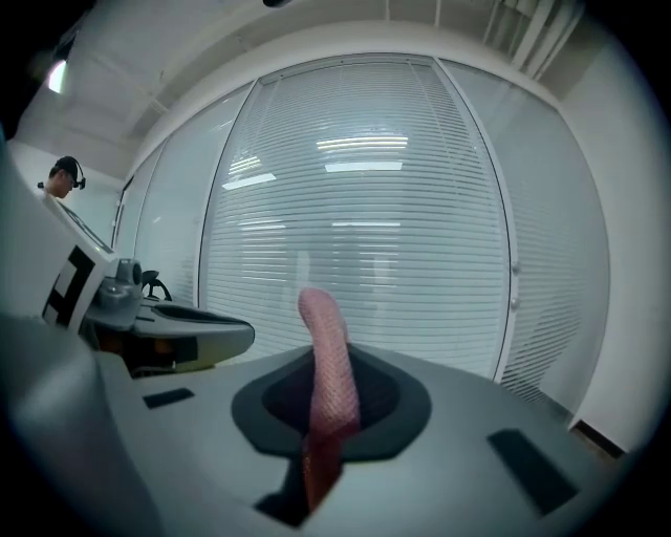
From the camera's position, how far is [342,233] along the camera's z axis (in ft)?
1.367

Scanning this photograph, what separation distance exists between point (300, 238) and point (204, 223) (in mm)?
447

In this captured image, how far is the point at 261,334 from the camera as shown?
45.2 cm

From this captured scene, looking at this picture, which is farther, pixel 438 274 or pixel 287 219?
pixel 287 219

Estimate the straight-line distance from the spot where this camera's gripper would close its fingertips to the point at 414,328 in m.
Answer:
0.352

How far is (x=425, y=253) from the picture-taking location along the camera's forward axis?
0.372 metres

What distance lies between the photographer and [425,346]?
1.170ft

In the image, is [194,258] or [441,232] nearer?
[441,232]

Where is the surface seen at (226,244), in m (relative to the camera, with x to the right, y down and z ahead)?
(-0.383, -0.073, 0.490)

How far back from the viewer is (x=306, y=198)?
440mm

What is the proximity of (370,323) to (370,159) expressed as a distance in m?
0.464

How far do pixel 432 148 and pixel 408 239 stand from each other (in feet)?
1.032

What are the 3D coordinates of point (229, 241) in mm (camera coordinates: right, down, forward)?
(-374, -84, 489)

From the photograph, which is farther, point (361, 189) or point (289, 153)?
point (289, 153)

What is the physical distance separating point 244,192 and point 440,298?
698 millimetres

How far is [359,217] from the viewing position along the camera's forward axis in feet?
1.345

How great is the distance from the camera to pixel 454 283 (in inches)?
13.78

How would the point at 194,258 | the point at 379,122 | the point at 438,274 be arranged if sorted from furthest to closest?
the point at 194,258 > the point at 379,122 > the point at 438,274

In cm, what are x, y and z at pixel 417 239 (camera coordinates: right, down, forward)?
(21.0, -6.7, 37.7)

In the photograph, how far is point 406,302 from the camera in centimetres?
37.6

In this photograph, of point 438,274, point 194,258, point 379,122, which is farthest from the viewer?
point 194,258

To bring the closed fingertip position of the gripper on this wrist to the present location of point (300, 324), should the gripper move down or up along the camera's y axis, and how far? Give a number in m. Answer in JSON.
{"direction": "down", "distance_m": 0.116}

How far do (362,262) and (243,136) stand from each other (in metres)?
0.739

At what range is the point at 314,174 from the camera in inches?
17.34

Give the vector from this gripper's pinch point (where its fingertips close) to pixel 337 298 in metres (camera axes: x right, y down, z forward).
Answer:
(0.010, 0.034, 0.306)

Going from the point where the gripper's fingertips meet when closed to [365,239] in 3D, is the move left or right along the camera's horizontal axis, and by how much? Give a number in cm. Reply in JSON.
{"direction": "right", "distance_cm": 8.4}

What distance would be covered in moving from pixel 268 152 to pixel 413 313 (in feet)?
2.308
